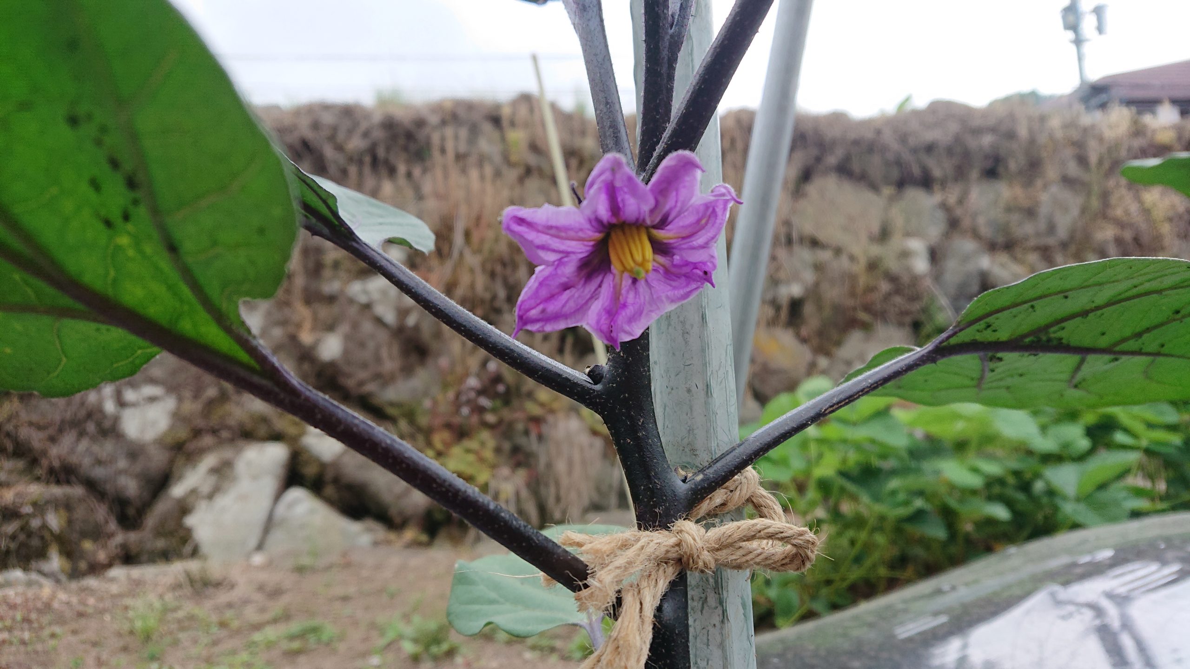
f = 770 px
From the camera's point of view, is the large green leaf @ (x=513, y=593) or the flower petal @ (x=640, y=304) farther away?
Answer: the large green leaf
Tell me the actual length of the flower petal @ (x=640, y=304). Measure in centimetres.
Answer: approx. 2.4 cm
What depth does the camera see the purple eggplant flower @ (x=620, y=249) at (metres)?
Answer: approx. 0.153 m
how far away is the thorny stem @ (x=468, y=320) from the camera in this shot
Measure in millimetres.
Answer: approx. 154 mm
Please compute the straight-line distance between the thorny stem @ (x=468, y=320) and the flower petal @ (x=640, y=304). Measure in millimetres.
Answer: approx. 35 mm
